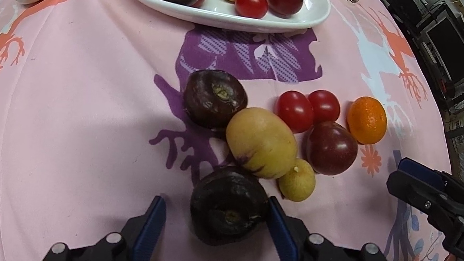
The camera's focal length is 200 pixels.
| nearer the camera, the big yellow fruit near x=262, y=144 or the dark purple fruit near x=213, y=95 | the big yellow fruit |
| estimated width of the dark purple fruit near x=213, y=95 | 4.2 centimetres |
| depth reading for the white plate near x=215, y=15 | 12.4 centimetres |
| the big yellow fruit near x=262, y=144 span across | 4.4 centimetres |
